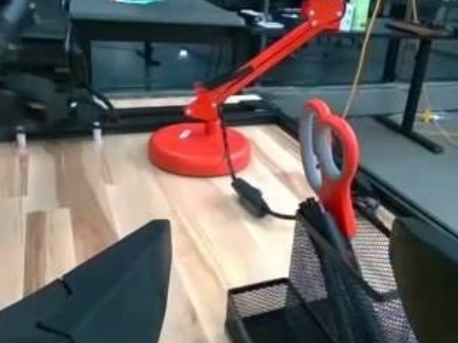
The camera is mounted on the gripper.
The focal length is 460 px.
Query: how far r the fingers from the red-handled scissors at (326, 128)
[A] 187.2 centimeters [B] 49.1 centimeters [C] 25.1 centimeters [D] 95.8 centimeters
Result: [C] 25.1 centimeters
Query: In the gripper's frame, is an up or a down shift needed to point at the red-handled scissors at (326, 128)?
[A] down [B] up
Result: [A] down
